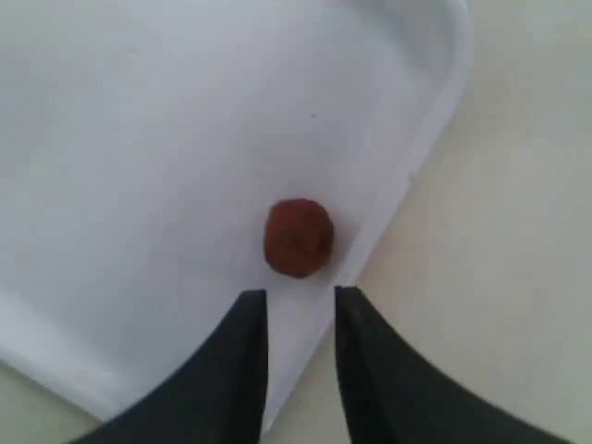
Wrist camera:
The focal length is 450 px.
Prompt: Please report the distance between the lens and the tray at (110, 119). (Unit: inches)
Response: 6.6 inches

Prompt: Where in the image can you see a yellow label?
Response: I don't see a yellow label.

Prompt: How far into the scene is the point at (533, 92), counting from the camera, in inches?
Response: 6.3 inches

